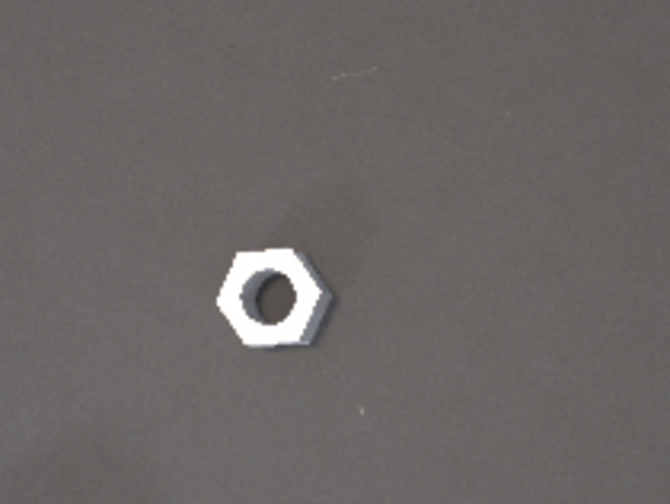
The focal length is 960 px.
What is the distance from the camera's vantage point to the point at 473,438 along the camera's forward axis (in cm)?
27.3

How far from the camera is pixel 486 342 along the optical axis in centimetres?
27.5

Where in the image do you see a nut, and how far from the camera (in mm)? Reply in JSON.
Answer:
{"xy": [250, 285], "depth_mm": 286}

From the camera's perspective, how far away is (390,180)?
0.945ft

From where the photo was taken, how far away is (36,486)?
0.302 m

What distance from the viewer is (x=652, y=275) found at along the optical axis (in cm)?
26.6

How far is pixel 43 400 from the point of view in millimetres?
305

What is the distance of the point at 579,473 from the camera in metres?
0.264
